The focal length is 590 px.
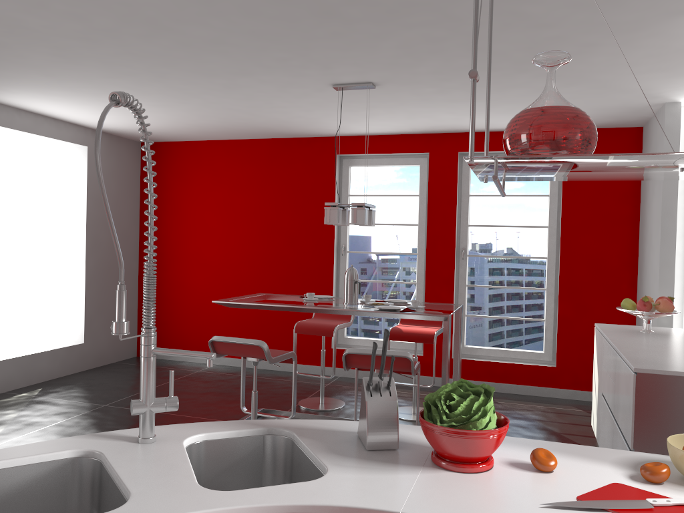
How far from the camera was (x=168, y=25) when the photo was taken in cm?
323

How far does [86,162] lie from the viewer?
631 centimetres

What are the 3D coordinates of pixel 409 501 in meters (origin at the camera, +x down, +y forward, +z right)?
(0.53, 1.28, 0.15)

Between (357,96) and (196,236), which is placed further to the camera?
(196,236)

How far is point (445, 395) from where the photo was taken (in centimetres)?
155

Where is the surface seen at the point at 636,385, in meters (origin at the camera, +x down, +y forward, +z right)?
(0.61, 2.83, 1.41)

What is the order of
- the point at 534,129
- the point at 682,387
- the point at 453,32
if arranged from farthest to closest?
the point at 453,32, the point at 682,387, the point at 534,129

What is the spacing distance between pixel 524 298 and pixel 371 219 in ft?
7.78

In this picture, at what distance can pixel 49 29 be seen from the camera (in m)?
3.35

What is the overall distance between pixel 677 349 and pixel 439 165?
10.4 ft

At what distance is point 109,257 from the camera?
6.70m

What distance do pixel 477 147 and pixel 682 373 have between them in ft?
11.8

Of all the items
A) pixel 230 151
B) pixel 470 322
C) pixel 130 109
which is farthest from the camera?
pixel 230 151

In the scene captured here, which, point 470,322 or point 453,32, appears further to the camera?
point 470,322

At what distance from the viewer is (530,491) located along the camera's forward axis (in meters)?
1.36

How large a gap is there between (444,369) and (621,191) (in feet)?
9.70

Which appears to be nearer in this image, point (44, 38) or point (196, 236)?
point (44, 38)

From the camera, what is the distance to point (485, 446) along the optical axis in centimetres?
143

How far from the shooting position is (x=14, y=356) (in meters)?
5.56

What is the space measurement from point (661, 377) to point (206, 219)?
5.23 m

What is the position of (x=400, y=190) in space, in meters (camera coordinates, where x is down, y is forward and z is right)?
(-0.70, 6.33, 0.62)

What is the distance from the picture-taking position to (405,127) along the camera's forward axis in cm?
585

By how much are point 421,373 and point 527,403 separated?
3.68 ft
